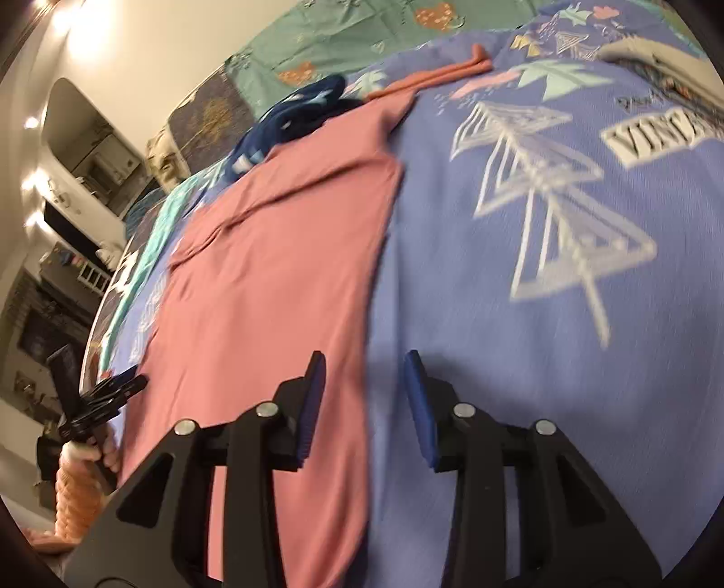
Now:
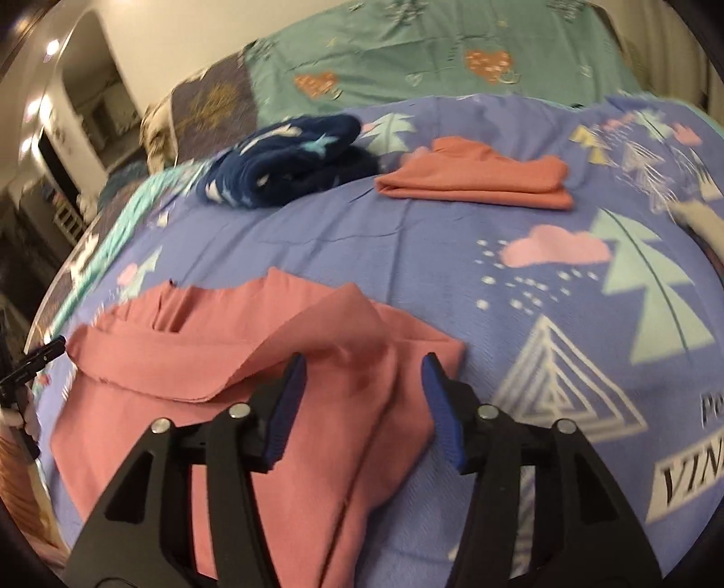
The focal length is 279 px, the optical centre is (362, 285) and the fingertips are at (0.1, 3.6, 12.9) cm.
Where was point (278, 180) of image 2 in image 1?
[297, 123]
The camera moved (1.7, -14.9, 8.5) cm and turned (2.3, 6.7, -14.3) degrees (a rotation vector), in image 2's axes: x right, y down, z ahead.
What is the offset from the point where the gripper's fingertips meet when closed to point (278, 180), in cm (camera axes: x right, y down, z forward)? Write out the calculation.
Same point in image 1: (297, 123)
Lens distortion: too large to triangulate
Estimated depth: about 31.2 cm
Right of the camera: about -10.3 cm
Down from the camera: about -12.8 cm
From the fingertips = (right, down, depth) - fingertips = (-10.3, -12.8, 31.2) - (0.1, 3.6, 12.9) = (-10.4, -16.4, 18.3) cm
Between the fingers? no
